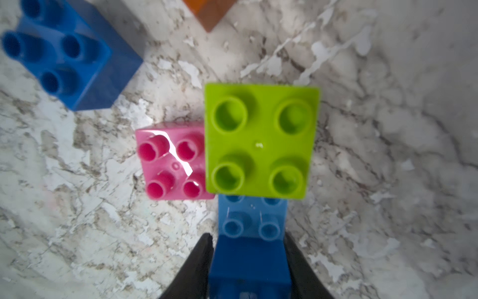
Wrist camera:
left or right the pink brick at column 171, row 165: Left.
